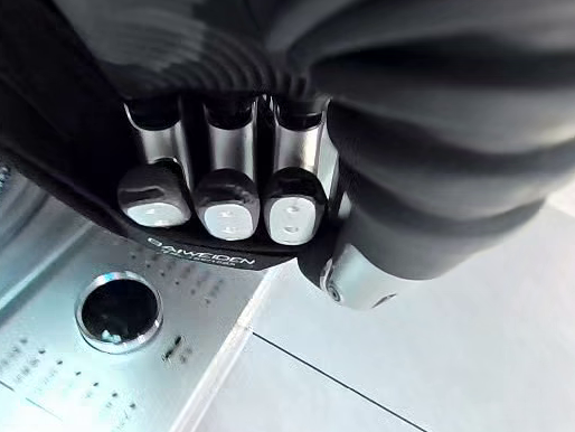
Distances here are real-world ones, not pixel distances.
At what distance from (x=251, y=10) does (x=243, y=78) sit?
18 millimetres

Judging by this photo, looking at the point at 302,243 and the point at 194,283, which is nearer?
the point at 302,243

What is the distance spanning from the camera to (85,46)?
0.257 ft

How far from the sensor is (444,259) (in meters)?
0.077

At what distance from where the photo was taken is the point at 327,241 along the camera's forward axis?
0.109 meters

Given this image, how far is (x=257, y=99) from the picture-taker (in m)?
0.092

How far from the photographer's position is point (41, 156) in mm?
99

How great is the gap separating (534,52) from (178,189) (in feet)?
0.272

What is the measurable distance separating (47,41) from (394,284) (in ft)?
0.350

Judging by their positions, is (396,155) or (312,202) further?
(312,202)

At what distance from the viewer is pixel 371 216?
7.5 cm

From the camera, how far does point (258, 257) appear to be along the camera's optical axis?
0.402 feet

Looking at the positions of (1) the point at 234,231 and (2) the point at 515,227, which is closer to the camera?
(2) the point at 515,227

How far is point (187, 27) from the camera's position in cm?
6.6

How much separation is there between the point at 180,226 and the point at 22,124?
1.86 inches

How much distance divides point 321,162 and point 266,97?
0.024m

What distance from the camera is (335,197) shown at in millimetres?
104

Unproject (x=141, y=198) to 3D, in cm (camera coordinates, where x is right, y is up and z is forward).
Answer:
(-3.9, 0.4, 9.4)

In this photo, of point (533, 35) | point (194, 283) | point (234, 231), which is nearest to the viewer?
point (533, 35)

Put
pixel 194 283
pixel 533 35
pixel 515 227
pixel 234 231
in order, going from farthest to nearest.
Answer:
pixel 194 283, pixel 234 231, pixel 515 227, pixel 533 35

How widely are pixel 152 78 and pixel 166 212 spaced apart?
35mm

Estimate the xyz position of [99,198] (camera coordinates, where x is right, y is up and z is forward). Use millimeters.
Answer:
(-59, 5, 109)

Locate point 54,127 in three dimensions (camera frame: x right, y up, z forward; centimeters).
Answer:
(-6.4, 2.4, 9.7)
